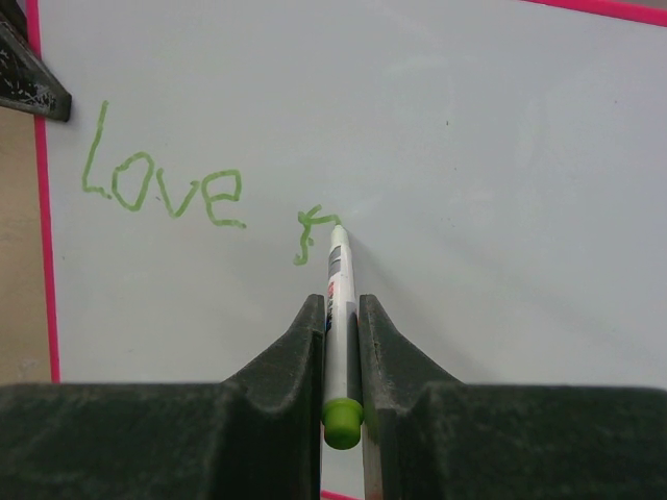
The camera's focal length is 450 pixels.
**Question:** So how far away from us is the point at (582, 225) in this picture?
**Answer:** It's 20.6cm away.

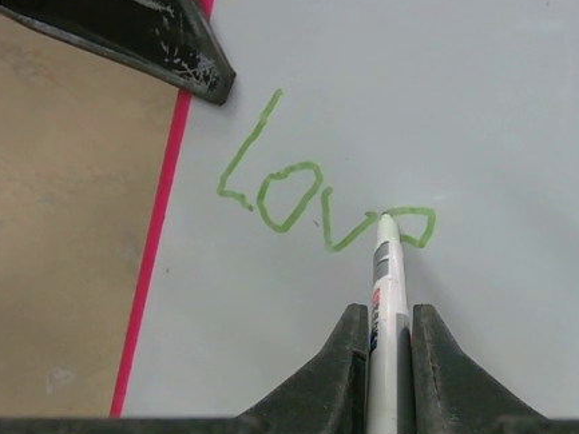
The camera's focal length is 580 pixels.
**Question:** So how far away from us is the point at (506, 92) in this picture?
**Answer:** It's 19.5cm away.

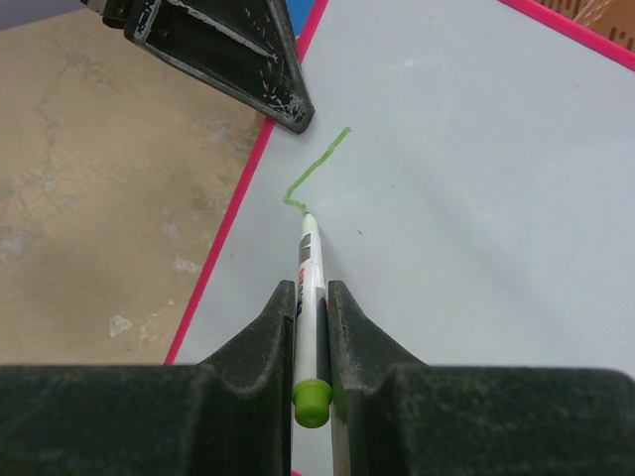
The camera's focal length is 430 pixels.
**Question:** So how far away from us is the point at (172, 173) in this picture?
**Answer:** It's 40.6cm away.

